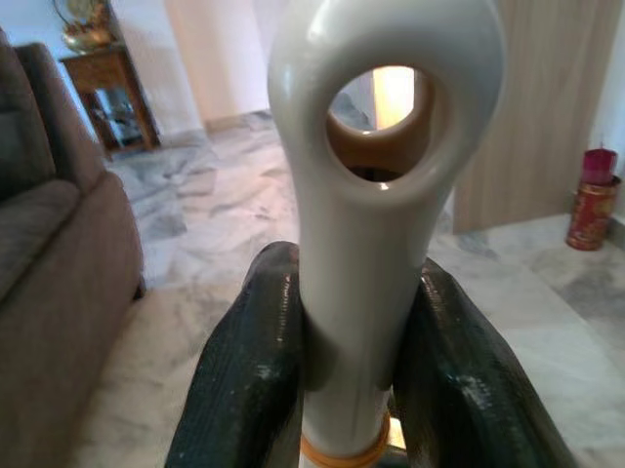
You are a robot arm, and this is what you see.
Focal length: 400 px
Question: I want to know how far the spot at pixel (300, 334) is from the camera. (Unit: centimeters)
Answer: 6.3 cm

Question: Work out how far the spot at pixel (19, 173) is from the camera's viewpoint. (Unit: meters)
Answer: 0.914 m

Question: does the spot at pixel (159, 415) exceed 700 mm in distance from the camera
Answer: Yes

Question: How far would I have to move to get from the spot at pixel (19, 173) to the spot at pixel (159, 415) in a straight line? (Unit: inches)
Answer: 26.0 in

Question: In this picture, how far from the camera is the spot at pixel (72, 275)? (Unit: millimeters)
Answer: 899 mm

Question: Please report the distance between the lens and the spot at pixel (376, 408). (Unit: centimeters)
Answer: 8.4 cm

